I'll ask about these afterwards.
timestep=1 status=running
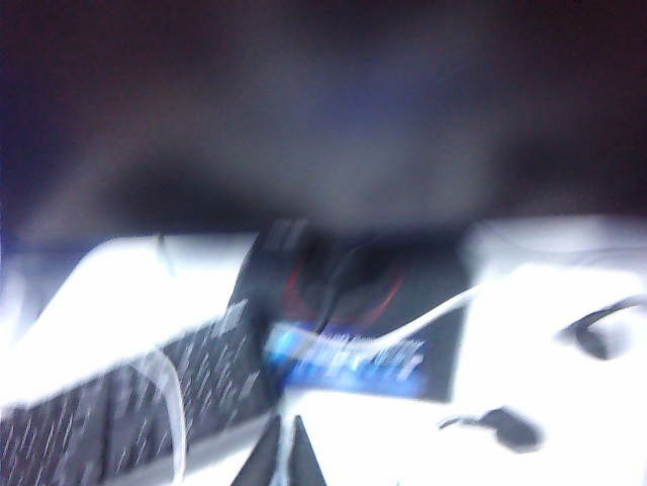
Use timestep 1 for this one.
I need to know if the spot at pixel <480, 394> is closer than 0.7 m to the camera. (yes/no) yes
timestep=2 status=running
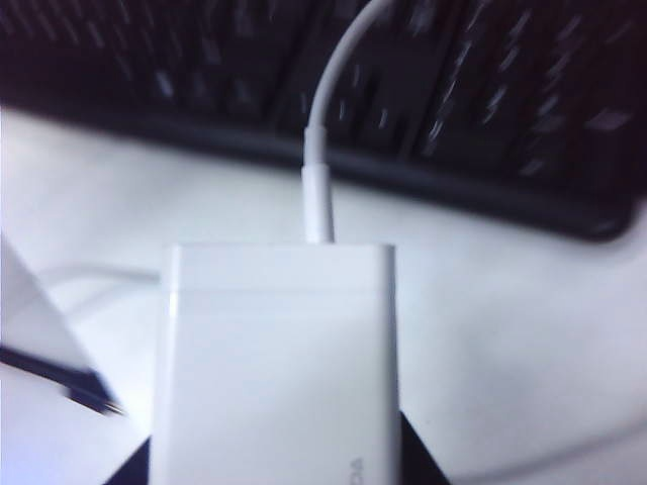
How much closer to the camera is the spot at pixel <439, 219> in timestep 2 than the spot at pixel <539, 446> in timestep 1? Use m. 0.111 m
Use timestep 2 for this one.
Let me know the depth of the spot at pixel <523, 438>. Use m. 0.179 m
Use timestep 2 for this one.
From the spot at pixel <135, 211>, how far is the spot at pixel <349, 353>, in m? 0.198 m
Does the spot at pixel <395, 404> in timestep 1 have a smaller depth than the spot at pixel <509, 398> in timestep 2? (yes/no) no
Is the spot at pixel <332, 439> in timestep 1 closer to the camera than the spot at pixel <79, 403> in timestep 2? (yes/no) no
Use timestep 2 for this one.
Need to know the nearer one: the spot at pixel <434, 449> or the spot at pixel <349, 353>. the spot at pixel <349, 353>
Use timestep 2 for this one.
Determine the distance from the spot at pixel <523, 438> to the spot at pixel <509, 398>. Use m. 0.015 m
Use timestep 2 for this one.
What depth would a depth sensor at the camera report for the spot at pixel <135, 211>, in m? 0.246 m
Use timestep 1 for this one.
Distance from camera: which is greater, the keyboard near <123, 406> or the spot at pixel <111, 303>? the spot at pixel <111, 303>
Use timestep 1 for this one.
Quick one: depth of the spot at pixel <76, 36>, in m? 0.277 m
